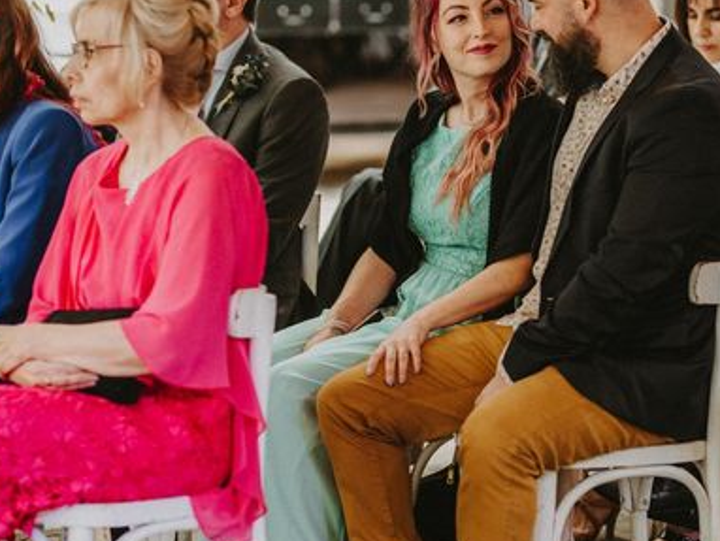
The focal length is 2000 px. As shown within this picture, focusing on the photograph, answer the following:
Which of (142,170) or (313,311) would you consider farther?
(313,311)

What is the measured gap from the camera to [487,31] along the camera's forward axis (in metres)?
4.18

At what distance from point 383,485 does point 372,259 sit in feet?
2.11

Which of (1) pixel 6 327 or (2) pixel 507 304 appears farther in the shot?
(2) pixel 507 304

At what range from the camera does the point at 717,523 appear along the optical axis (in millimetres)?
3955

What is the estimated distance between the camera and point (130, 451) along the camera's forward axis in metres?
3.35

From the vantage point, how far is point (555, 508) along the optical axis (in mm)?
3844

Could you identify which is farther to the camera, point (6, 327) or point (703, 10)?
point (703, 10)

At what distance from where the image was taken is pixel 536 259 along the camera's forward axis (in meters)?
4.09

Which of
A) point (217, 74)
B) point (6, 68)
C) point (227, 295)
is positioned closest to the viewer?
point (227, 295)

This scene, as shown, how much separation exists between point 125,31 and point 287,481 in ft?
3.45

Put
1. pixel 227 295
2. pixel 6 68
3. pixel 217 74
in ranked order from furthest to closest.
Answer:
pixel 217 74 > pixel 6 68 > pixel 227 295

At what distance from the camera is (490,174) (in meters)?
4.18

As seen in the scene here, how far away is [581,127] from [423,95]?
0.47 meters

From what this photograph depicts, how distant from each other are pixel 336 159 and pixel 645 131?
28.5 ft

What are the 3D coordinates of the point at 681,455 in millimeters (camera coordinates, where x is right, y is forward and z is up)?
(630, 3902, -362)

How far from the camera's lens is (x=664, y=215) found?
12.3ft

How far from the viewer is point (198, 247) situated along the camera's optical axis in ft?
11.0

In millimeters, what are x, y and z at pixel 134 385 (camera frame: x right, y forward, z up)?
(-383, 3434, -196)

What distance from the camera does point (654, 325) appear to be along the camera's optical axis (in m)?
3.82

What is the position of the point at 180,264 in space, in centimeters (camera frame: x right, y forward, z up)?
(-30, 337, 1)

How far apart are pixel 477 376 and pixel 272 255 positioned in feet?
2.75

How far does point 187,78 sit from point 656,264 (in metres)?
0.94
